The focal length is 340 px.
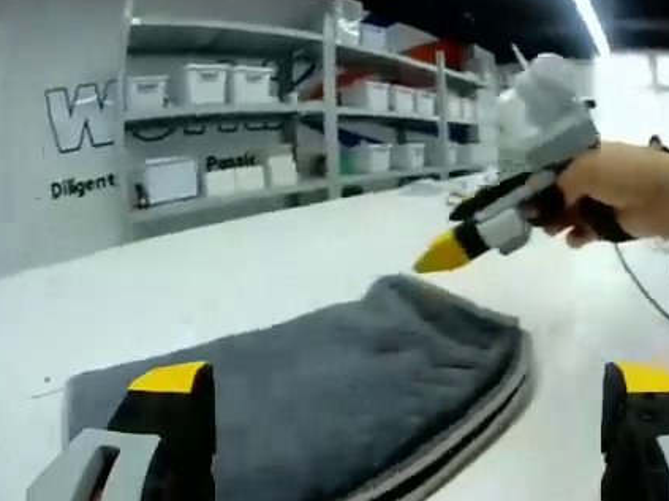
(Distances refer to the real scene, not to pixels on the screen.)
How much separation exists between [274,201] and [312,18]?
1.772m

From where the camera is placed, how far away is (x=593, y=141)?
0.586 ft

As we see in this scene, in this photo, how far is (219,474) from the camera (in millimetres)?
132

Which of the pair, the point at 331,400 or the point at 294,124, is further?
the point at 294,124

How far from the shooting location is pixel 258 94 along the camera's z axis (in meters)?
1.998

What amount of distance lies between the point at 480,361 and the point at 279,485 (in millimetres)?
152

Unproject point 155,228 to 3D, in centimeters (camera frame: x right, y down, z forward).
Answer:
(-135.1, -13.2, 225.7)

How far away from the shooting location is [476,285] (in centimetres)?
39.5

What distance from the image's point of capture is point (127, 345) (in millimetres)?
312

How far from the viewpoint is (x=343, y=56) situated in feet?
8.579

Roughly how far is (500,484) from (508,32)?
536.1 cm

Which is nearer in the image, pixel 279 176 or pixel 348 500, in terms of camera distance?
pixel 348 500

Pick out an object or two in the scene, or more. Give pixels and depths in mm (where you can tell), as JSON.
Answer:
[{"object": "white table", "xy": [209, 285], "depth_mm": 476}, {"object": "white lettered wall", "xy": [67, 128]}, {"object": "folded grey towel", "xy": [336, 405], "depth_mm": 188}]

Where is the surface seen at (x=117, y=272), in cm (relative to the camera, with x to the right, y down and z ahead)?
(-43.1, 5.2, 55.9)

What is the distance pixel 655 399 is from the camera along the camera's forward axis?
55 mm

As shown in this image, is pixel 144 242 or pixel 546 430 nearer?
pixel 546 430

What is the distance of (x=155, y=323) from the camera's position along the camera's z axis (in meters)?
0.363

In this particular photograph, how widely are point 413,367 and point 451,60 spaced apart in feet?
15.902
